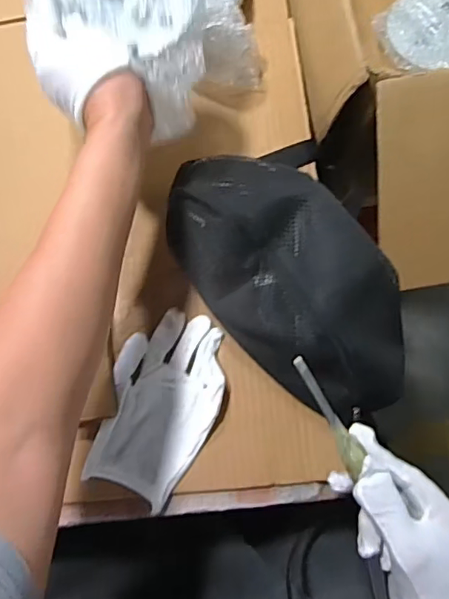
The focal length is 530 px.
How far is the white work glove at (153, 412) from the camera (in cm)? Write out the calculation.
Edges: (207, 316), (120, 486)
True size: about 17.1 cm
Size in the image = sqrt((207 - 120)^2 + (486 - 316)^2) = 191 px
Depth = focal length * true size / size in the image = 530 * 17.1 / 191 = 47.5 cm
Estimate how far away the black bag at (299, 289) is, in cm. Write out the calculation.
Edges: (187, 161), (393, 403)
True size: about 28.6 cm
Size in the image = sqrt((393 - 187)^2 + (403 - 161)^2) = 318 px
Depth = focal length * true size / size in the image = 530 * 28.6 / 318 = 47.7 cm
